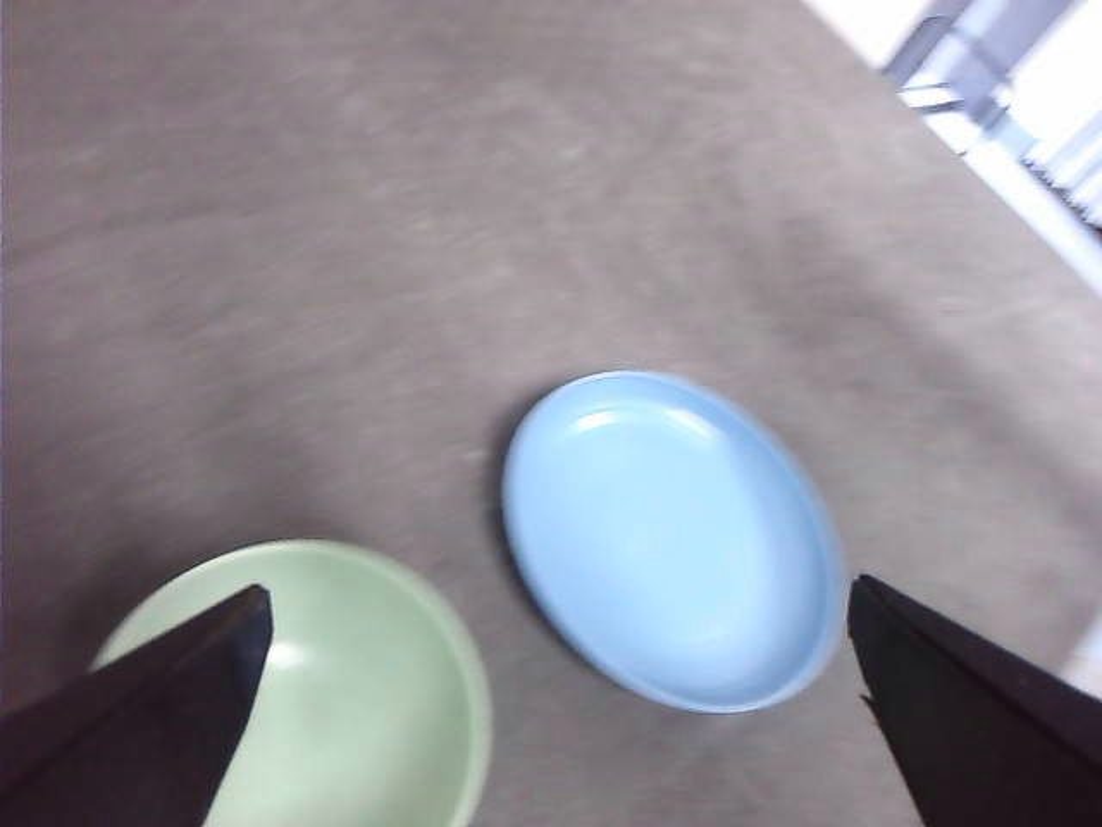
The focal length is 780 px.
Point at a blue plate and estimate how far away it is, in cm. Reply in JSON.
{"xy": [672, 538], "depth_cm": 44.6}
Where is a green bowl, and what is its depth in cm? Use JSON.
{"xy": [369, 724], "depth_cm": 33.5}
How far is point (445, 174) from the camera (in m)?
0.556
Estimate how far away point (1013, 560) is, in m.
0.560
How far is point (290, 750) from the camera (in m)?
0.325
